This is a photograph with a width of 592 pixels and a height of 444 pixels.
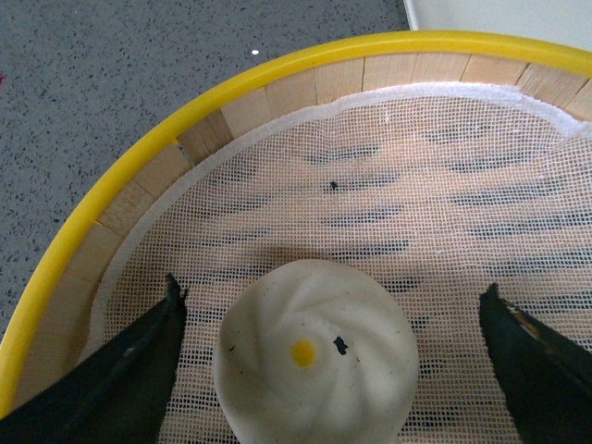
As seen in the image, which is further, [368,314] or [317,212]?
[317,212]

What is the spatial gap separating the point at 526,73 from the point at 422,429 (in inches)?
4.67

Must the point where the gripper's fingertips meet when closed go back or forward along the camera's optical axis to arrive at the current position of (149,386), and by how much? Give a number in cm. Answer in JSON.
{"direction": "back", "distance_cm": 2.4}

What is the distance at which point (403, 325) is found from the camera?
0.328 ft

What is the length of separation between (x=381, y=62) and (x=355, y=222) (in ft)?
0.19

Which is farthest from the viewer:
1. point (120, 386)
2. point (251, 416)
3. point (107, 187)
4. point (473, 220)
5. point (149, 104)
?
point (149, 104)

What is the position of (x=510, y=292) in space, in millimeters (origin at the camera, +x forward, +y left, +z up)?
(123, -72, -22)

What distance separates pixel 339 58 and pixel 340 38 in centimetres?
9.8

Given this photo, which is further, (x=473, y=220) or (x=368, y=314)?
(x=473, y=220)

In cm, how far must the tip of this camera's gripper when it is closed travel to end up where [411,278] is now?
4.3

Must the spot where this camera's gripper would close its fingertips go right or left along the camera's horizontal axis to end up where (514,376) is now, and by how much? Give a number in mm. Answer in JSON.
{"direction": "right", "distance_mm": 42}

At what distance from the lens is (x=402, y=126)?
0.14 m

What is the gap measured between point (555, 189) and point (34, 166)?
0.24 m

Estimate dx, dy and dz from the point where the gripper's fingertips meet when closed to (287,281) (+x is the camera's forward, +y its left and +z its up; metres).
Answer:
(0.000, 0.011, 0.006)

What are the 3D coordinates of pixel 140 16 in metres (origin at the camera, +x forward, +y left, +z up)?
(0.235, 0.100, 0.136)

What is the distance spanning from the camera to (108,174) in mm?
115

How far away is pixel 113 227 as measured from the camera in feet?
0.40

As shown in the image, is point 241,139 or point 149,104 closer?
point 241,139

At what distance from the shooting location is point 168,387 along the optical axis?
0.09m

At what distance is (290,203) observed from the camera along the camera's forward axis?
14.4 cm

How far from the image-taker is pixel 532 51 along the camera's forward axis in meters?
0.12

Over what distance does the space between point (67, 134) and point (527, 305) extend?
0.23 m

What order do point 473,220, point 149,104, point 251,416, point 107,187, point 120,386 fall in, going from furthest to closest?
point 149,104, point 473,220, point 107,187, point 251,416, point 120,386

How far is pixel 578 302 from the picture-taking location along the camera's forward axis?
0.12m

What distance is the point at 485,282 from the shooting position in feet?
0.41

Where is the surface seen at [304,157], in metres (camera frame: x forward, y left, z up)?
(0.147, -0.004, 0.028)

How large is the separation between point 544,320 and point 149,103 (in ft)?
0.68
